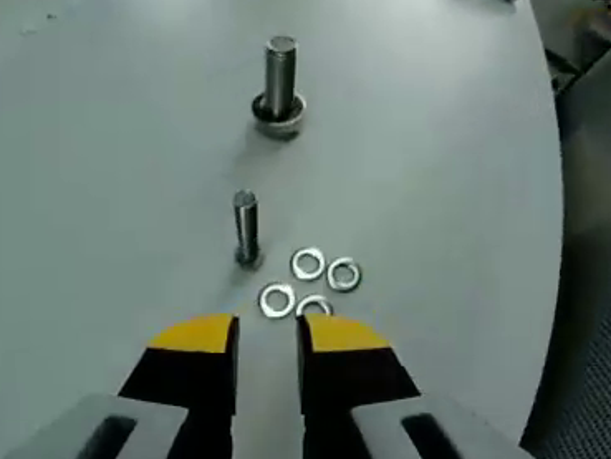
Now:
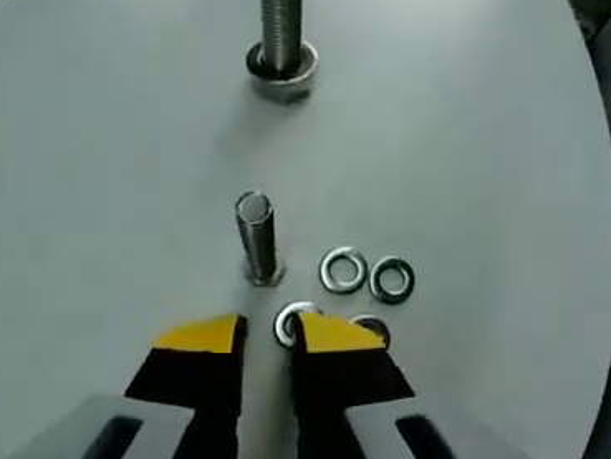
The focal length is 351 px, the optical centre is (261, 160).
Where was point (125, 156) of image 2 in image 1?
[152, 168]
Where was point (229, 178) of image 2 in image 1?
[231, 191]
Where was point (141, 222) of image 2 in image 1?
[161, 218]
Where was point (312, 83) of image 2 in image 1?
[301, 126]
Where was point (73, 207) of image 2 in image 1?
[108, 202]
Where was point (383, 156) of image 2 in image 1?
[349, 185]
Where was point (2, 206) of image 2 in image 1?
[45, 196]
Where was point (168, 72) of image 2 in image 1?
[190, 106]
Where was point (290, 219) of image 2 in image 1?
[275, 225]
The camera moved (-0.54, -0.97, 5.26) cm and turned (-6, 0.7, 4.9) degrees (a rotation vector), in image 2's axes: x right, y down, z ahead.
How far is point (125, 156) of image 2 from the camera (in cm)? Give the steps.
Same point in image 1: (152, 168)
Lens distortion: too large to triangulate
Depth: about 16.6 cm
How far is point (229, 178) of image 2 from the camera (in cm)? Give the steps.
Same point in image 1: (231, 191)
Lens distortion: small
With the camera's turn undone = (231, 191) rotated by (6, -0.7, -4.9) degrees = (228, 157)
Parallax in y = 157 - 178 = -21 px
Pixels from centre = 157 - 160 = -3 px
Depth = (focal length * move down - pixels from centre * move ahead) / parallax = (351 * (-0.97) - (-3) * 5.26) / (-21) = (-340.47 - (-15.78)) / (-21) = -324.69 / (-21) = 15.5 cm
